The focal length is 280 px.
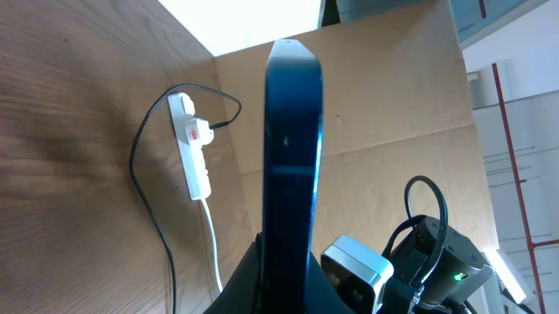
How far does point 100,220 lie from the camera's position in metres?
0.303

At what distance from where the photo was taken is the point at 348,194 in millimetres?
933

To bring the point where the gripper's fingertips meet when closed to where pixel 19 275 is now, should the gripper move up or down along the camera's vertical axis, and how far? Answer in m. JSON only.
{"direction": "down", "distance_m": 0.055}

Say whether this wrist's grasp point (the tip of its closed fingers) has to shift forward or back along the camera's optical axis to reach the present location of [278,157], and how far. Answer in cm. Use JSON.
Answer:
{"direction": "back", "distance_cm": 4.3}

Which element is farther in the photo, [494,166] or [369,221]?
[494,166]

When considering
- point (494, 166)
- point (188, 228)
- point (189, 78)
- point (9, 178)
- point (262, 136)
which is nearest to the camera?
point (9, 178)

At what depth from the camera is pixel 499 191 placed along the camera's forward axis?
8.902 feet

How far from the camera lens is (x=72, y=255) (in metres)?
0.260

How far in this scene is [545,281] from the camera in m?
2.711

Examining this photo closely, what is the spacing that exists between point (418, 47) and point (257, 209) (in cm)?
73.6

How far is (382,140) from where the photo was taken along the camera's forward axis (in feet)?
2.969

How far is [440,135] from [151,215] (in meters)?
0.845

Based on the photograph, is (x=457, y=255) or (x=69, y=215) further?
(x=69, y=215)

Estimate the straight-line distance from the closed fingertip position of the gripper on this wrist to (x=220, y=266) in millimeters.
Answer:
583

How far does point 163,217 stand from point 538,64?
3340 mm

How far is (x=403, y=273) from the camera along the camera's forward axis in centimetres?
23.2

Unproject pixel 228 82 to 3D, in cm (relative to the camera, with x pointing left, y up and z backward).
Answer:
(18.1, 25.5, -96.2)

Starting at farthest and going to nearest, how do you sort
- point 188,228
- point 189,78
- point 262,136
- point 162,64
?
point 262,136
point 189,78
point 162,64
point 188,228

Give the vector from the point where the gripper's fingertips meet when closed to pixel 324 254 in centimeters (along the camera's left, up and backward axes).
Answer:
(-2.8, -2.9, -8.7)

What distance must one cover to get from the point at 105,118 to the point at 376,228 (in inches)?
32.90

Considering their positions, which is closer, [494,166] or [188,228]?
[188,228]

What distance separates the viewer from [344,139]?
92.1cm

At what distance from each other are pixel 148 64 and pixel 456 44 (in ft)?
2.821

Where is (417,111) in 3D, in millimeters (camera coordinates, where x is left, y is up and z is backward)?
(-422, 145, -883)

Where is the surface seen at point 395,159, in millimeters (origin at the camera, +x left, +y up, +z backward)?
(-362, -6, -905)

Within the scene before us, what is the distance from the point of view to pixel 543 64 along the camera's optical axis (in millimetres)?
2480

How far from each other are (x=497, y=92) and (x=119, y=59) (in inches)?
127.31
